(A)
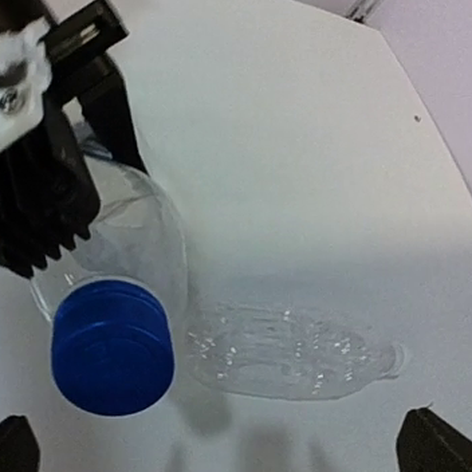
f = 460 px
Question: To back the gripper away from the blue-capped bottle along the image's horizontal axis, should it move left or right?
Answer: right

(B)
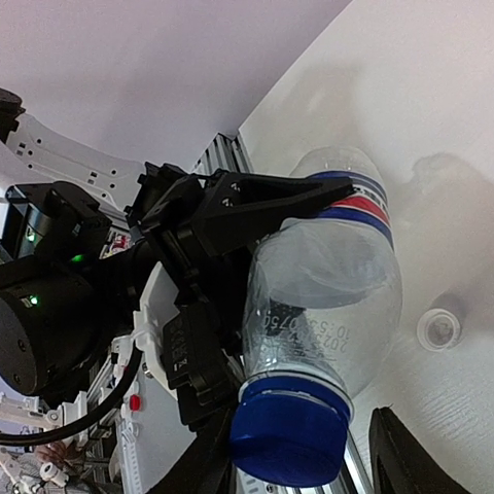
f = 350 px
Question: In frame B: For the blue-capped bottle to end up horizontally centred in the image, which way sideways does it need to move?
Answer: left

